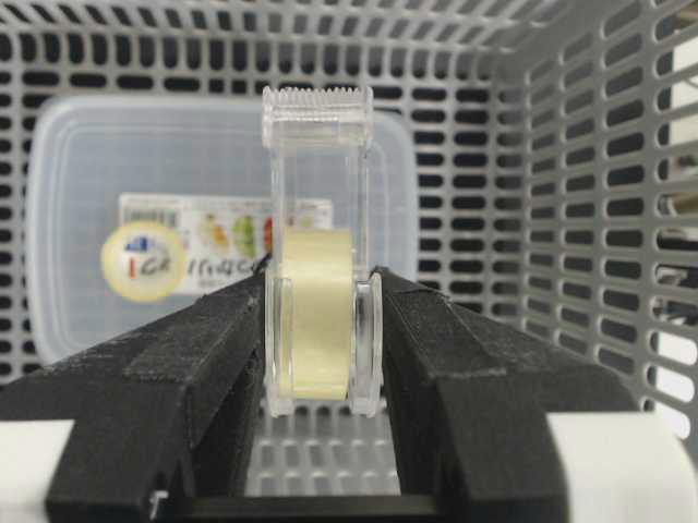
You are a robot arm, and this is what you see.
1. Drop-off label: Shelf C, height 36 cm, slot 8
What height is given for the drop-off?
36 cm
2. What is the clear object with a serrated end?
It is a small tape dispenser holding a roll of tape.
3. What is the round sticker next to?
A white label with printed pictures
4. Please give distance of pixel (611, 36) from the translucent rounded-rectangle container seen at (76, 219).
roughly 29.9 centimetres
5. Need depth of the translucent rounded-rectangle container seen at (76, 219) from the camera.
roughly 37.1 centimetres
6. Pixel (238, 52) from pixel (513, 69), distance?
roughly 18.2 centimetres
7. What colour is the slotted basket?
The basket is grey.
